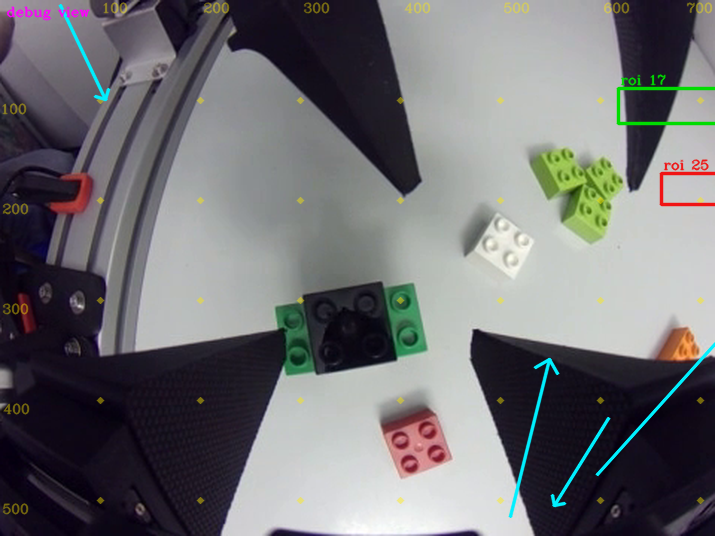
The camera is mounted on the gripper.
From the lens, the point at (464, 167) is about 22.6 cm away.
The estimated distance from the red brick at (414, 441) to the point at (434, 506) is 6.1 cm.
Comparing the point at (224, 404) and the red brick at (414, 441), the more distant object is the red brick at (414, 441).
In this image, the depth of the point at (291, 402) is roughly 19.1 cm.
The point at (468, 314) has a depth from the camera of 20.3 cm.
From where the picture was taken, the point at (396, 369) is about 19.6 cm away.
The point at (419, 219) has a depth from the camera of 21.7 cm.
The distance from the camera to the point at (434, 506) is 17.5 cm.
